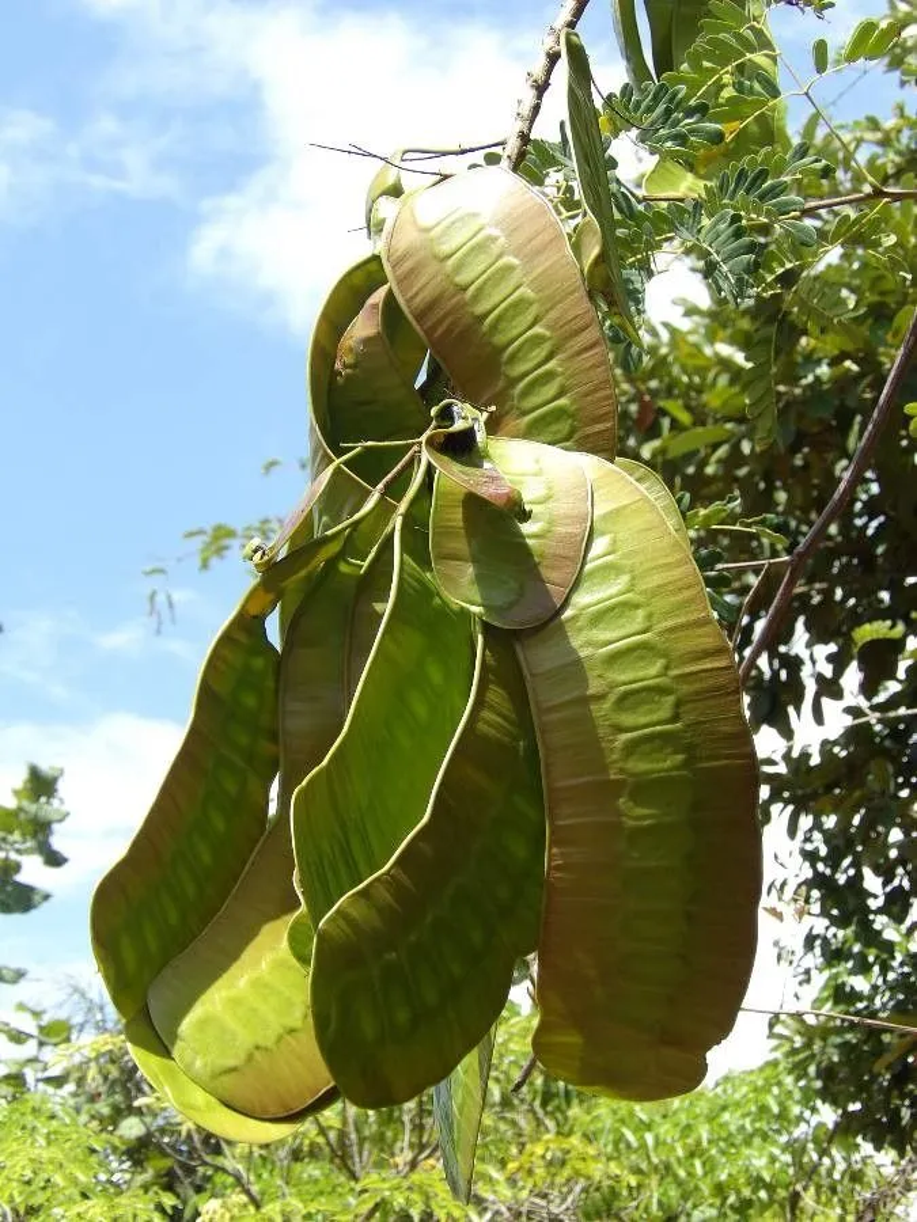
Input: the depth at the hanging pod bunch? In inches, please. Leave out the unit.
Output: 24.2
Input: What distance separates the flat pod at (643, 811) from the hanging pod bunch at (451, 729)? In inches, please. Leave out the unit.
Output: 2.9
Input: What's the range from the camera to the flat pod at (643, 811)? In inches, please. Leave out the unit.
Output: 22.2
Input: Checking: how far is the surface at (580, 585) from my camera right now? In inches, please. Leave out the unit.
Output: 22.9
